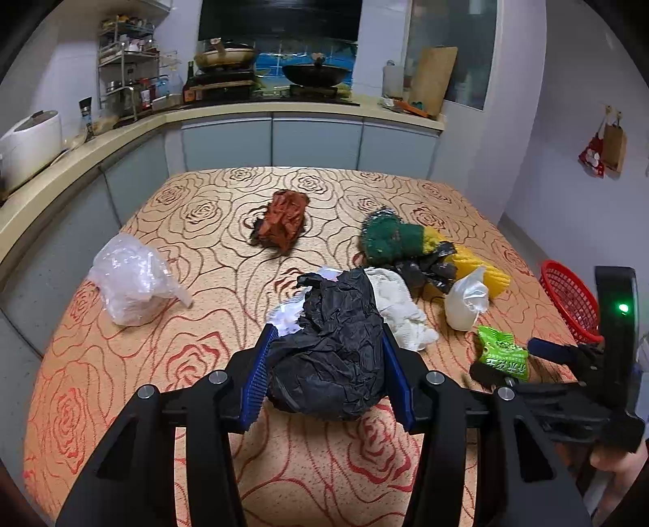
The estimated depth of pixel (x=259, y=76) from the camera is 106.7 centimetres.
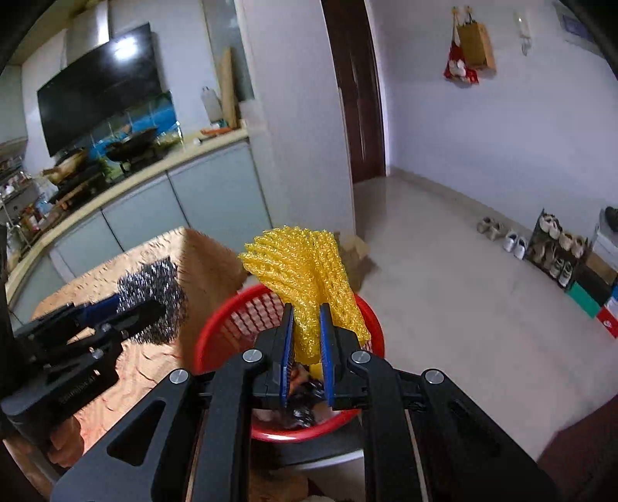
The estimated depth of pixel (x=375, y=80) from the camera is 160.7 centimetres.
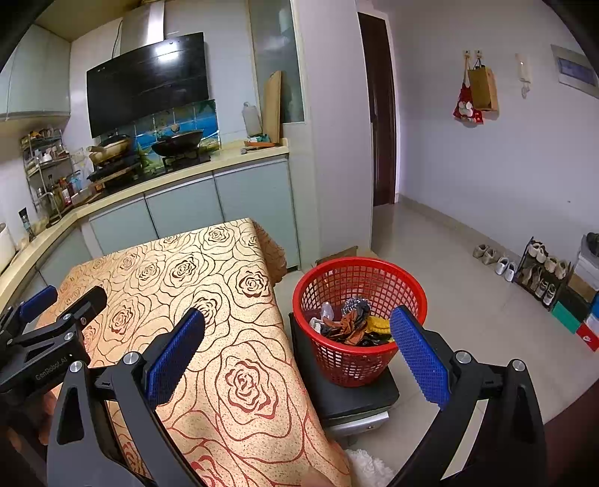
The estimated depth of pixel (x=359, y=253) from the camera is 119.9 centimetres.
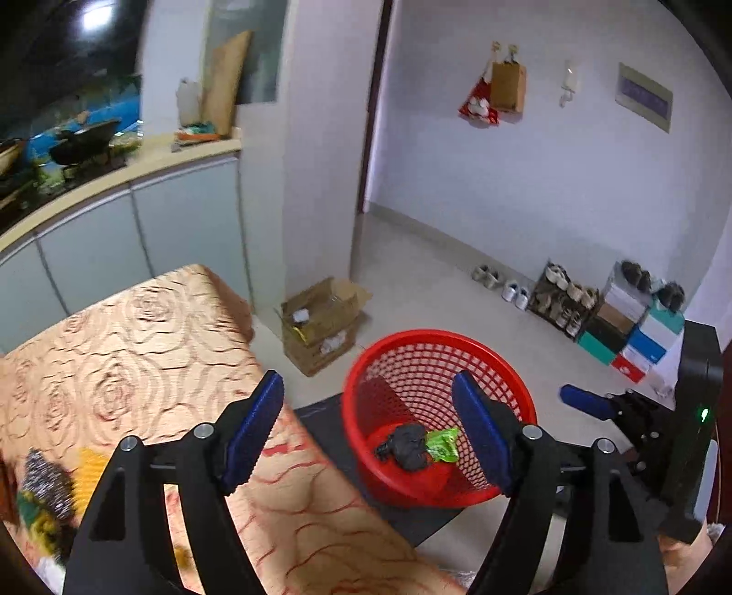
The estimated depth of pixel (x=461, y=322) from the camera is 140.3 centimetres.
